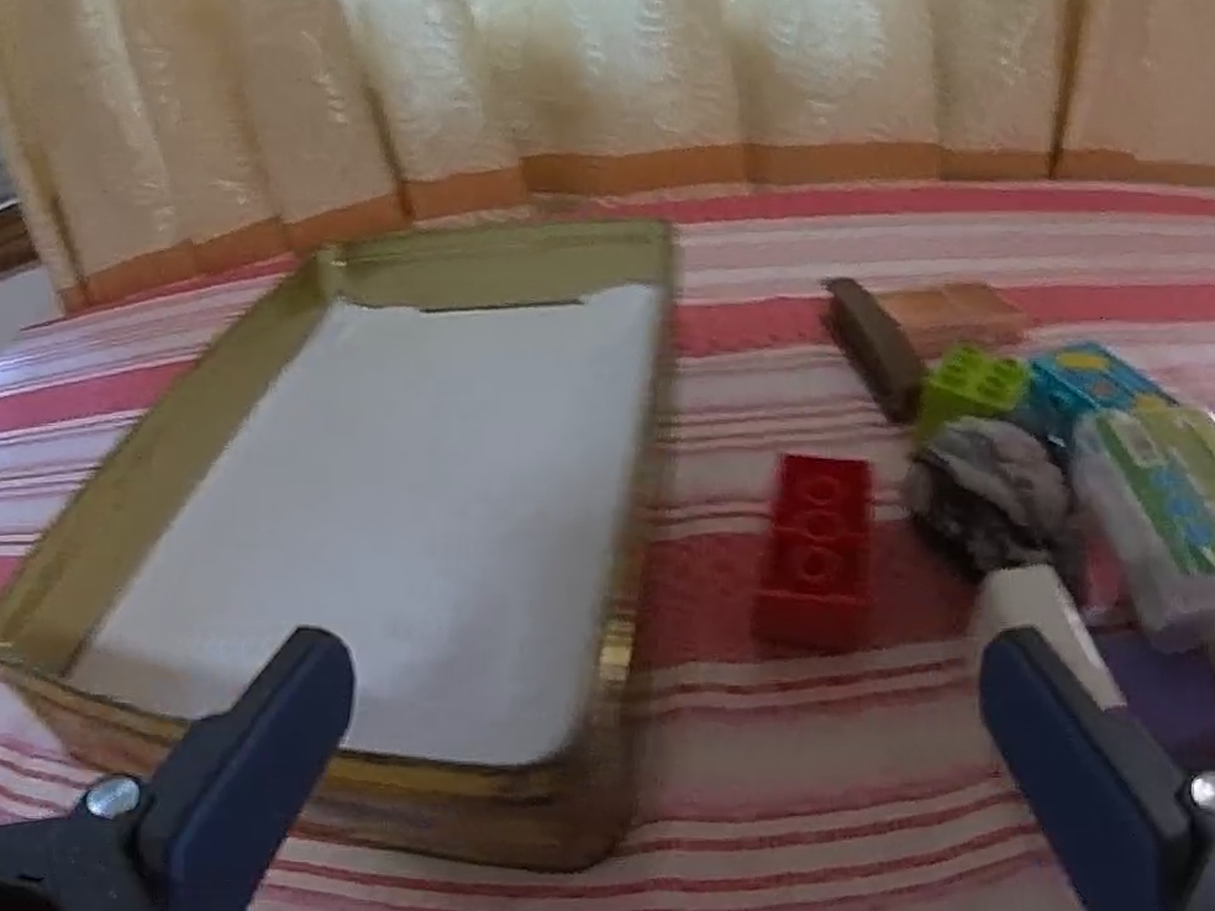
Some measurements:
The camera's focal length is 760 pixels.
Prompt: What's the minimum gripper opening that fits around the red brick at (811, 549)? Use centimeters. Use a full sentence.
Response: The width across the red brick at (811, 549) works out to 3.1 centimeters.

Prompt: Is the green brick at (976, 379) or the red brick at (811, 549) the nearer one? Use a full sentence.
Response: Comparing the green brick at (976, 379) and the red brick at (811, 549), the smaller distance from the camera belongs to the red brick.

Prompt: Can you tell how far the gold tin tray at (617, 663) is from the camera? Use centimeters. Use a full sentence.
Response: The gold tin tray at (617, 663) has a depth from the camera of 15.6 centimeters.

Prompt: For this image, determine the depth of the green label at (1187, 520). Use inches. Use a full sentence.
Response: The distance between the lens and the green label at (1187, 520) is 6.4 inches.

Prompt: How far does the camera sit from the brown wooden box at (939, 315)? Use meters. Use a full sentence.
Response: The camera sees the brown wooden box at (939, 315) at a depth of 0.330 meters.

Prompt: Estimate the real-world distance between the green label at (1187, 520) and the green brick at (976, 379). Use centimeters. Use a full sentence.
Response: The green label at (1187, 520) and the green brick at (976, 379) sit about 9.7 centimeters from each other.

